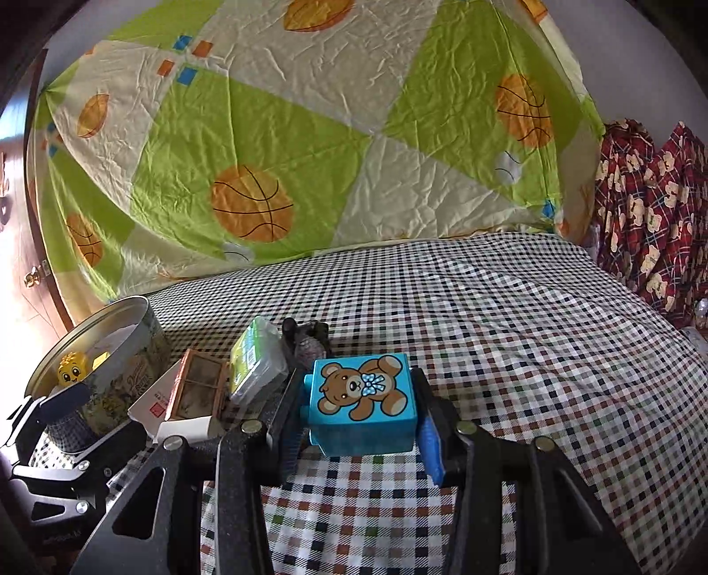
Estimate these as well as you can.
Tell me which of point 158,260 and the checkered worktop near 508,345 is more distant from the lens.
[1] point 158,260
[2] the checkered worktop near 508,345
[1]
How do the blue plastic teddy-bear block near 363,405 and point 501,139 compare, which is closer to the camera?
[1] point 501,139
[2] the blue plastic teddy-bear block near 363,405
[2]
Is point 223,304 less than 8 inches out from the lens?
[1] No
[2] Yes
[1]
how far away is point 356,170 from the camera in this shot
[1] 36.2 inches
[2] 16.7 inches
[2]
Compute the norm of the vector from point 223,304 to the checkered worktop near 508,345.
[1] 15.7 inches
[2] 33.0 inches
[1]
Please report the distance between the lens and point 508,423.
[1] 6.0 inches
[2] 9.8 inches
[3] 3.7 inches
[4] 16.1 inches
[1]
